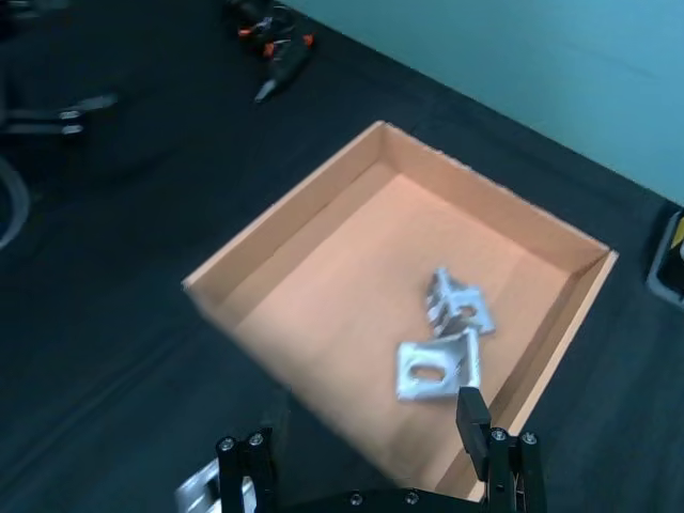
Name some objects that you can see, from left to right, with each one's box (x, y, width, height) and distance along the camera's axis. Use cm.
- brown cardboard box: [185, 122, 432, 375], 30.0 cm
- silver metal bracket: [397, 327, 83, 74], 27.0 cm
- silver metal bracket: [426, 267, 69, 70], 27.2 cm

